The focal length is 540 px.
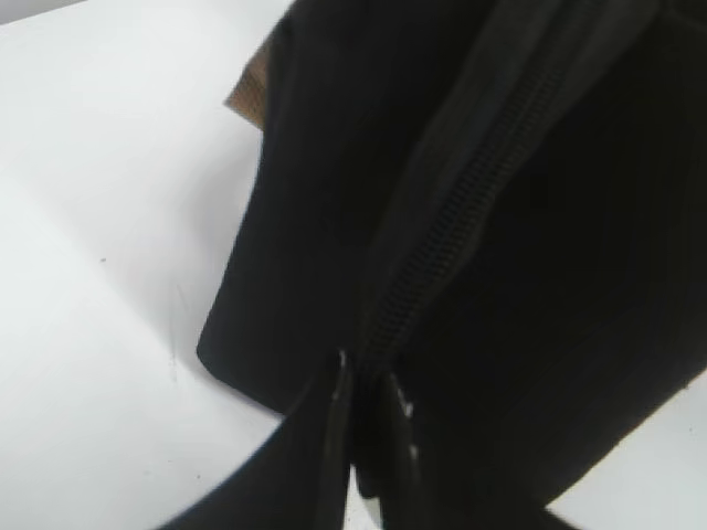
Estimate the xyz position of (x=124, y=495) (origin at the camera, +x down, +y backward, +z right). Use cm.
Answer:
(7.0, -15.5, -6.6)

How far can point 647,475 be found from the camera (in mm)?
201

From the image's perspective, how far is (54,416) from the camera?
0.161 m

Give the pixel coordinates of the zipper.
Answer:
[465, 209]

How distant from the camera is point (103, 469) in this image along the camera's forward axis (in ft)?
0.515

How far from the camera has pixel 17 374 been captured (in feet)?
0.539

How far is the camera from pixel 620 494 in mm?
194

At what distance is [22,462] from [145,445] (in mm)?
32

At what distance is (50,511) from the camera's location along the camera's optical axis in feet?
0.486

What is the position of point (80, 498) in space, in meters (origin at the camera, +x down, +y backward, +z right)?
(0.069, -0.152, -0.077)

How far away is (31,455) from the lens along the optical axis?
154mm

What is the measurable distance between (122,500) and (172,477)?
0.047 feet

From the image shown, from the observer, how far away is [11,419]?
15.7 centimetres
